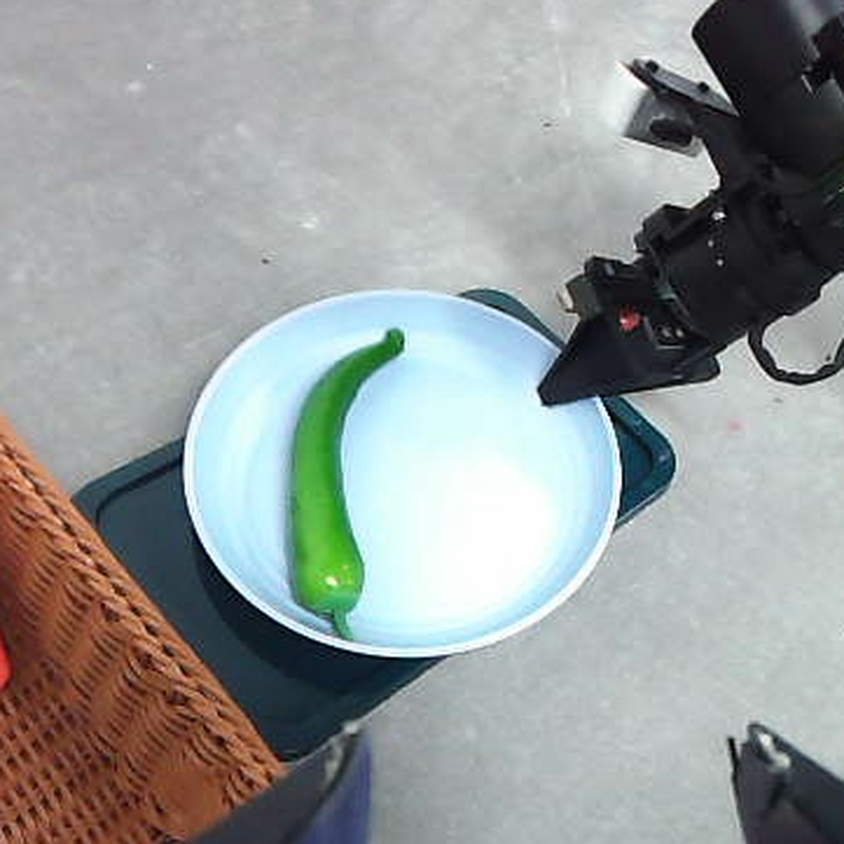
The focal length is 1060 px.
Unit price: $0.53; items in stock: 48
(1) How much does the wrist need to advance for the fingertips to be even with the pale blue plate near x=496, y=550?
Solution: Looks like 372 mm.
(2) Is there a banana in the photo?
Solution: No, there is no banana in the photo.
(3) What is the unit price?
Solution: The unit price is $0.53.
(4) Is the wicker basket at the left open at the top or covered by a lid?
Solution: Open at the top
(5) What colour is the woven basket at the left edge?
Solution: Orange-brown
